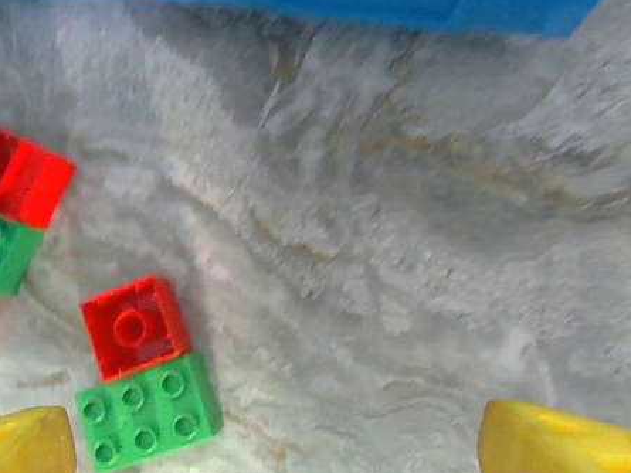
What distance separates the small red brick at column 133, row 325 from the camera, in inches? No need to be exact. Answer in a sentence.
As far as I can tell, the small red brick at column 133, row 325 is 8 inches from the camera.

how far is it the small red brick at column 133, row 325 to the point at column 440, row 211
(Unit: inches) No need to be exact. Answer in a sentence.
The distance from the small red brick at column 133, row 325 to the point at column 440, row 211 is 5 inches.

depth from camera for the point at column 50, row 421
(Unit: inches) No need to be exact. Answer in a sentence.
From the viewpoint of this photo, the point at column 50, row 421 is 3 inches away.

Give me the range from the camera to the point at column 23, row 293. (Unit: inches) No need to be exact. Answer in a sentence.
The point at column 23, row 293 lies at roughly 9 inches from the camera.

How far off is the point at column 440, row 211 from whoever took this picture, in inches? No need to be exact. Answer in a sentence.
The point at column 440, row 211 lies at roughly 9 inches from the camera.

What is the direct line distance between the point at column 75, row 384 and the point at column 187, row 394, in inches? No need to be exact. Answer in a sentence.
The 3D distance between the point at column 75, row 384 and the point at column 187, row 394 comes to 2 inches.

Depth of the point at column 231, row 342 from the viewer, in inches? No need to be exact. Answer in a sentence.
The distance from the camera to the point at column 231, row 342 is 9 inches.

